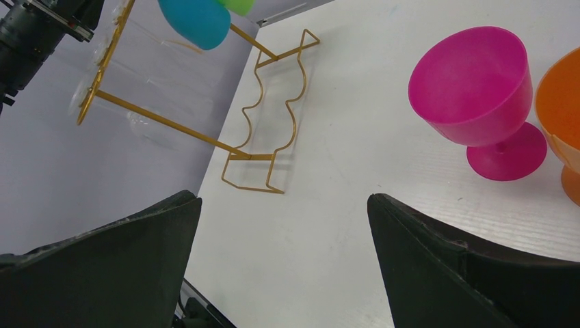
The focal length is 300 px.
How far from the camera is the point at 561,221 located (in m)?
0.28

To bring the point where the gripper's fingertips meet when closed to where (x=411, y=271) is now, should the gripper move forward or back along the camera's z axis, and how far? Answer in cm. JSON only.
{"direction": "back", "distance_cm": 5.1}

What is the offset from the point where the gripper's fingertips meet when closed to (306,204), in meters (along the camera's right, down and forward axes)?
(0.034, 0.055, 0.365)

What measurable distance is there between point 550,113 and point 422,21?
338 mm

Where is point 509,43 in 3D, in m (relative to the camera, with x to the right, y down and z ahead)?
(0.167, -0.090, 0.220)

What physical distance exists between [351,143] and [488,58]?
25.6 centimetres

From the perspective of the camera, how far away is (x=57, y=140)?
0.61 m

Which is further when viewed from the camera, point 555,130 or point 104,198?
point 104,198

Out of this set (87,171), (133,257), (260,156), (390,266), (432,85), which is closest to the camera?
(133,257)

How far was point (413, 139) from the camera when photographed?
417 mm

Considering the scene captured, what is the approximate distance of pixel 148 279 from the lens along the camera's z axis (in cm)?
9.5

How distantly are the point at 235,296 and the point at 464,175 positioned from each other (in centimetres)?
44.5

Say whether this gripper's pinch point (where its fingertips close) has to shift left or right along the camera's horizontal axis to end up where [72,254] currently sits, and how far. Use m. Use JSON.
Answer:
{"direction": "left", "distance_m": 0.048}

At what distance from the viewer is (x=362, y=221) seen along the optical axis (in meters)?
0.43

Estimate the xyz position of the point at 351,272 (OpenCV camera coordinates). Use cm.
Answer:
(9.0, 15.5, 41.4)

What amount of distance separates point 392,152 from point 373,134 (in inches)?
1.91

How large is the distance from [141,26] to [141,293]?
2.526ft

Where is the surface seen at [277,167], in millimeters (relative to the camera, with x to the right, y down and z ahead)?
(-21, 10, 597)

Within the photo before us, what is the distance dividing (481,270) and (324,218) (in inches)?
16.57

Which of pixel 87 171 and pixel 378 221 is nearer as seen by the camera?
pixel 378 221

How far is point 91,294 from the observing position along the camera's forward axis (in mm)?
68

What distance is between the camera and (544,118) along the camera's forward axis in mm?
191

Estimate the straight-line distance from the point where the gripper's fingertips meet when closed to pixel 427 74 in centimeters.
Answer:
19.6

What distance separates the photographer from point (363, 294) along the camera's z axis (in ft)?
1.29

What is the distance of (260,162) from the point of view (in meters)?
0.64

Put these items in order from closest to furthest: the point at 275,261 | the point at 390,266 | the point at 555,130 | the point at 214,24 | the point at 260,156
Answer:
the point at 390,266 < the point at 555,130 < the point at 214,24 < the point at 275,261 < the point at 260,156

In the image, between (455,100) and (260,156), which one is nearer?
(455,100)
